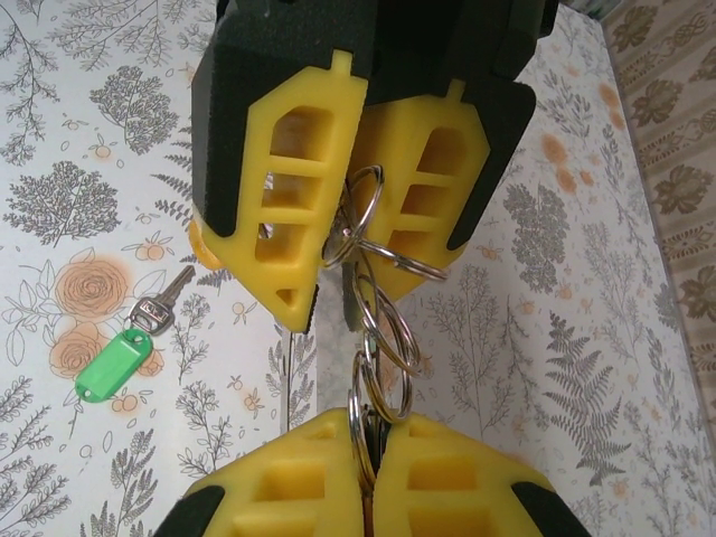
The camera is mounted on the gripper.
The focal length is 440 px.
Q1. What is the true 3D distance from point 114,500 to point 594,305? Round it.
A1. 45 cm.

Q2. Could you work out the distance between point 632,486 and point 47,88? Round it.
A2. 58 cm.

Q3. Does the gap between the lens and point 163,137 exceed 60 cm?
A3. No.

Q4. Estimate depth: point 656,370. Round it.
A4. 46 cm.

Q5. Need to know the nearer one: point 699,191 or point 114,500.
A5. Point 114,500.

Q6. How far does point 632,486 lie from the point of view of this shot? Round it.
A6. 40 cm.

